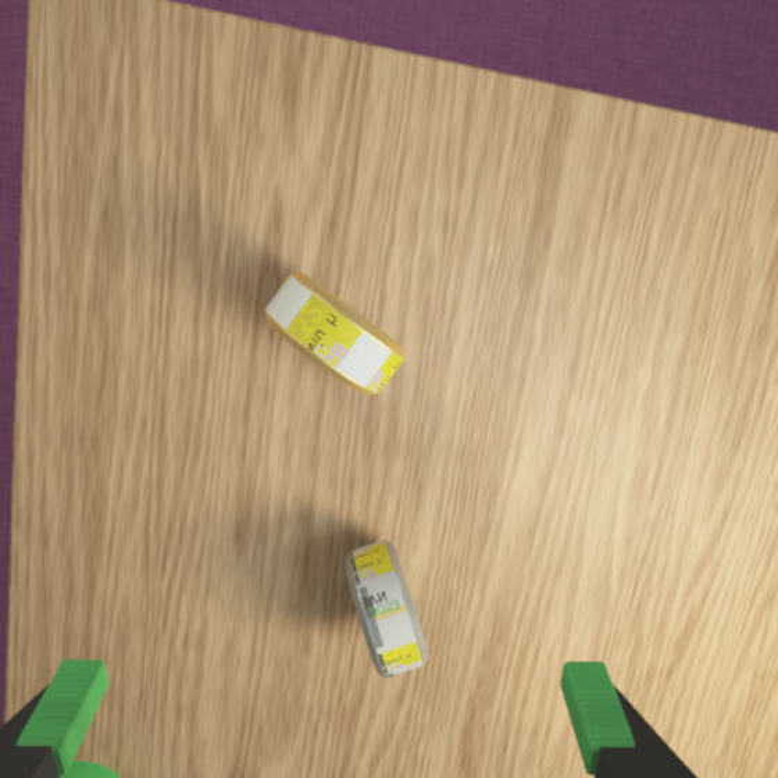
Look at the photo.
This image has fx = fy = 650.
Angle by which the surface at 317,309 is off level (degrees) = 31
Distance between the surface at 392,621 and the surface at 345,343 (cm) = 18
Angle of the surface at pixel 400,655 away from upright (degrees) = 77
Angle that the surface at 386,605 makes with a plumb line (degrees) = 56
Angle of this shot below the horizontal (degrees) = 74
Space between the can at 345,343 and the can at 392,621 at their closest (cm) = 11
